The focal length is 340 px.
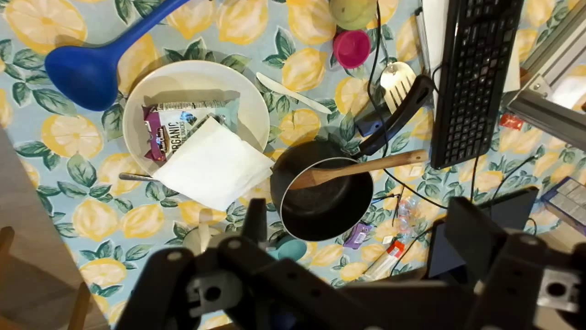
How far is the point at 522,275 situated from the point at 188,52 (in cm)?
48.5

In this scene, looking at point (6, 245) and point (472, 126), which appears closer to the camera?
point (472, 126)

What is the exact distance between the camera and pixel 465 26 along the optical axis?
56.7 cm

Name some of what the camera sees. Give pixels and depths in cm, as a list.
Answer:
- wooden spatula (366, 167): 57.7 cm
- keyboard (475, 82): 63.1 cm
- pale ceramic plate (196, 76): 48.9 cm
- pink cup (352, 48): 53.1 cm
- white napkin (213, 167): 53.8 cm

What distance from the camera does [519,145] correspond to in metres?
0.82

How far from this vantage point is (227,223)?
0.67m

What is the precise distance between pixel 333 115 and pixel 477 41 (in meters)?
0.28

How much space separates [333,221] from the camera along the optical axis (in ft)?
2.27

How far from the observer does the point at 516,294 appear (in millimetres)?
83

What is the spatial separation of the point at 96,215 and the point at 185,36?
13.31 inches

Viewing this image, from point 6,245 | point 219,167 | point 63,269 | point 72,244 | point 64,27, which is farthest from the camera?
point 63,269

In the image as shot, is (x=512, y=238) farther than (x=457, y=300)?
Yes

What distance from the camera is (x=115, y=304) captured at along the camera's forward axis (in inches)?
26.96

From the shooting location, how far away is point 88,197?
1.805 ft

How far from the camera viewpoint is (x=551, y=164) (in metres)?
0.91

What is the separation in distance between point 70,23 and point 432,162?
67.5 centimetres

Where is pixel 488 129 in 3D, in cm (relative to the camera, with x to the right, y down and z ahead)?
(40.7, -7.9, 70.7)

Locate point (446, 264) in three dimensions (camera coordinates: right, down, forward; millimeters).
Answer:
(440, 283, 977)
